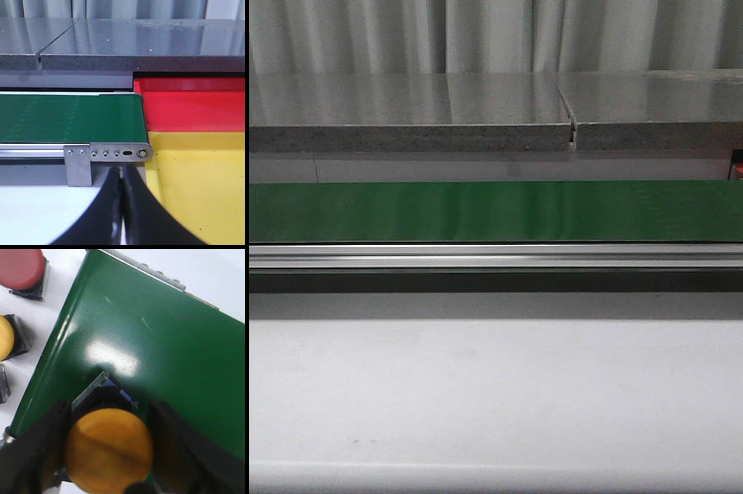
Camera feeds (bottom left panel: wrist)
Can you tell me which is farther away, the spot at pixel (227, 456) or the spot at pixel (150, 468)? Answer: the spot at pixel (150, 468)
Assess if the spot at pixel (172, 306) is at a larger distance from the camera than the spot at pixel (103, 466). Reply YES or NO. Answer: YES
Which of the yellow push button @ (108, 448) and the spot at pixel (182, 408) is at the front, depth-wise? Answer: the yellow push button @ (108, 448)
